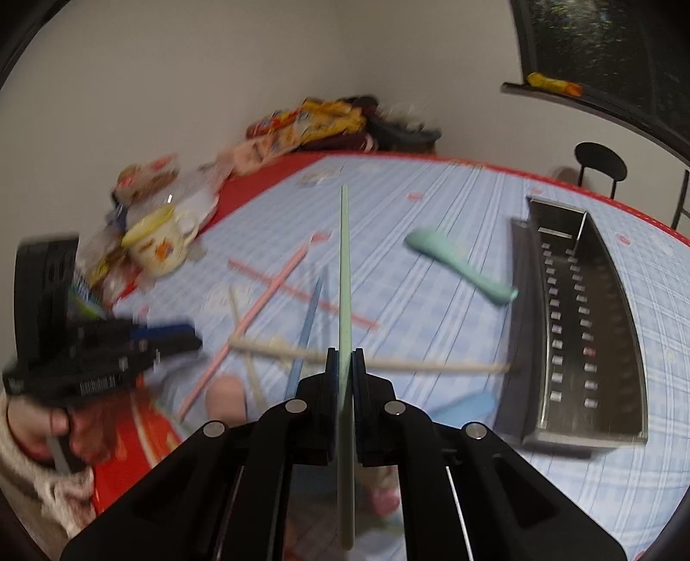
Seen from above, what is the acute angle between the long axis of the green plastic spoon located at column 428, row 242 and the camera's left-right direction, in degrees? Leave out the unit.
59

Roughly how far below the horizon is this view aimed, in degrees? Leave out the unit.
41

